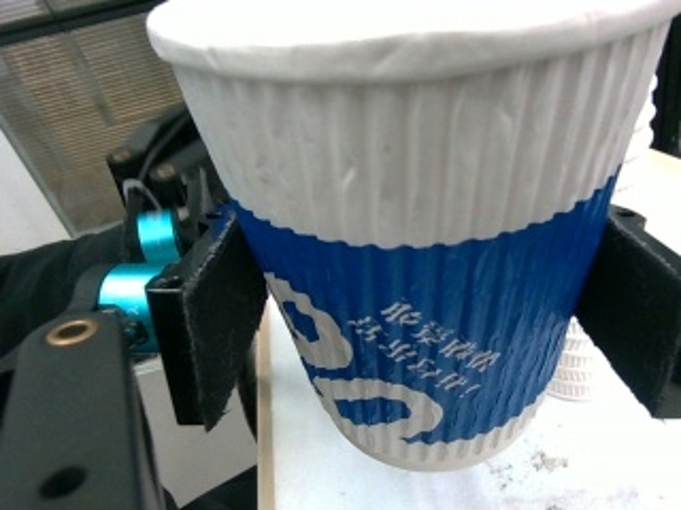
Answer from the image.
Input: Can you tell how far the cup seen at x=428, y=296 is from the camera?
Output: 7.0 centimeters
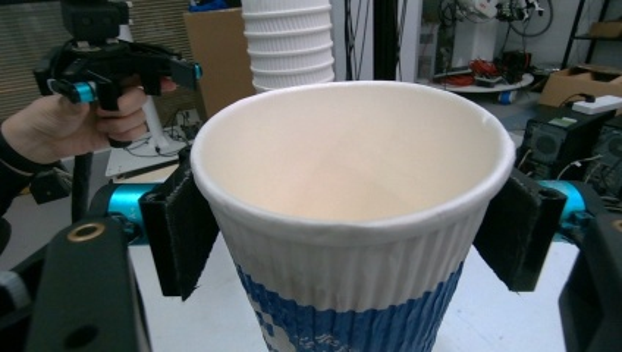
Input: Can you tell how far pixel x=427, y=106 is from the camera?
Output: 8.9 centimeters
